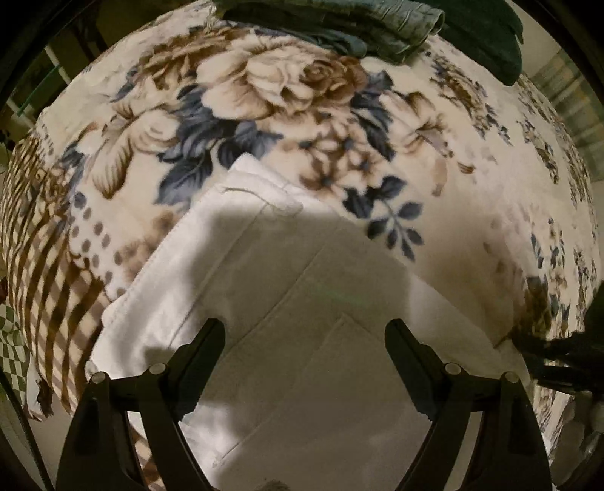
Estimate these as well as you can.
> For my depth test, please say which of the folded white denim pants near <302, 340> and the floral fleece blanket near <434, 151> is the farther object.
the floral fleece blanket
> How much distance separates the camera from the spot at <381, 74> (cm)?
19.0cm
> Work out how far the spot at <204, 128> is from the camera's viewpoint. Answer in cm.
15.0cm
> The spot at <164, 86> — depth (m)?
0.157m
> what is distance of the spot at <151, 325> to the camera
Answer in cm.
10.7cm
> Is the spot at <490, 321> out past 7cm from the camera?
yes
